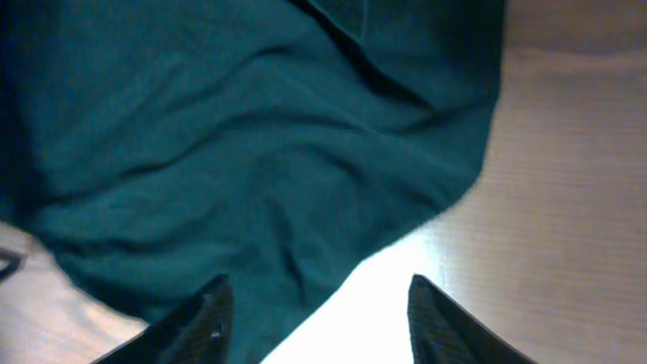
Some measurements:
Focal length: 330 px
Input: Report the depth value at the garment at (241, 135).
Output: Approximately 224 mm.
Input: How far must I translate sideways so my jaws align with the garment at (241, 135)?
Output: Best guess: 55 mm to the left.
